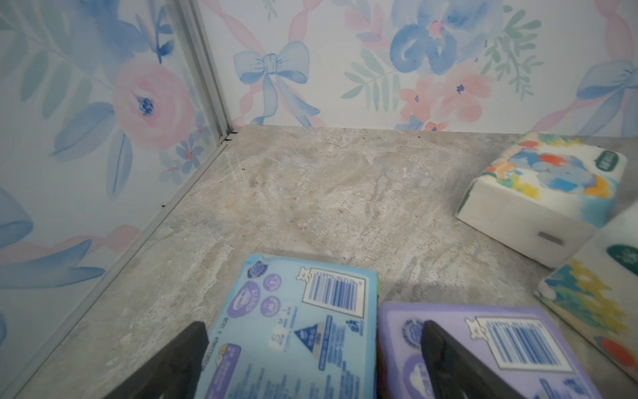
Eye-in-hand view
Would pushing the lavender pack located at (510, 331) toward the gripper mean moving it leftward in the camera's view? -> yes
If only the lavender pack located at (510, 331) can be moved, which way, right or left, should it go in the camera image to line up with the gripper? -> left
